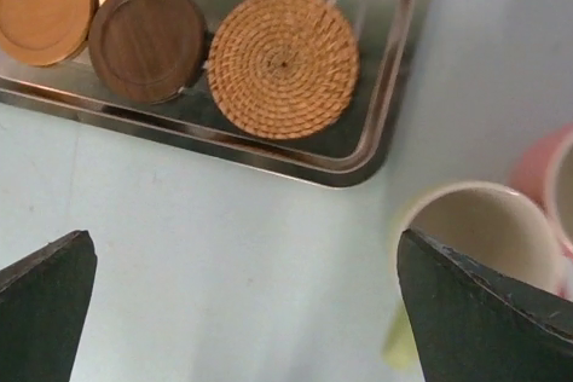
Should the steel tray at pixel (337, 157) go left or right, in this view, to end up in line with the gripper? left
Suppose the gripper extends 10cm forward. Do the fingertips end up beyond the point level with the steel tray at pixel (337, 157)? no
